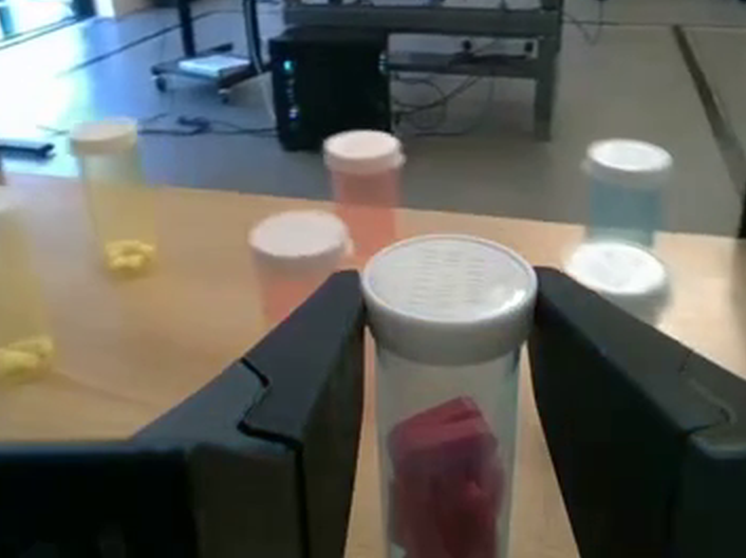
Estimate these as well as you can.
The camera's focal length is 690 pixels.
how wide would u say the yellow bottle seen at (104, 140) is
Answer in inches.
Looks like 0.9 in.
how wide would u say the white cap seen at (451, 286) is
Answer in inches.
Looks like 0.9 in.
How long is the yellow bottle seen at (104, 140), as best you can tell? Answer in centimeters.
Somewhere around 6.5 cm.
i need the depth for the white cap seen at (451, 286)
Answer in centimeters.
10.1 cm.
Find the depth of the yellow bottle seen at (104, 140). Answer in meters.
Around 0.259 m.
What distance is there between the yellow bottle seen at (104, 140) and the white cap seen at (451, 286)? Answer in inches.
Around 7.8 in.
